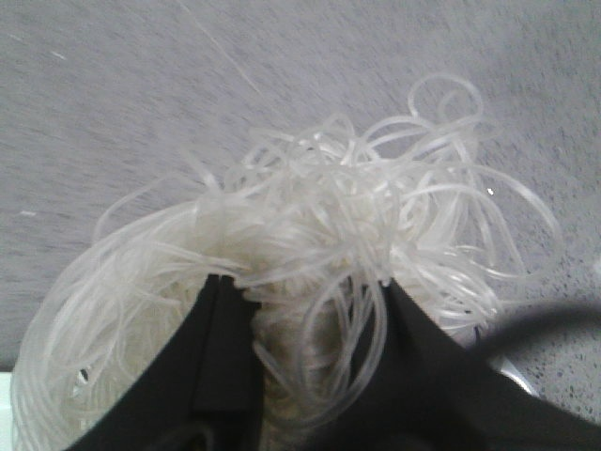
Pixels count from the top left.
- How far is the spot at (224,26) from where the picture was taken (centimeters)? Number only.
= 34.3
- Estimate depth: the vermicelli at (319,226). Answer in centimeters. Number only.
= 12.2
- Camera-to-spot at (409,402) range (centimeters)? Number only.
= 7.4
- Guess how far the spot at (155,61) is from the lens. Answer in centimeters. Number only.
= 32.0
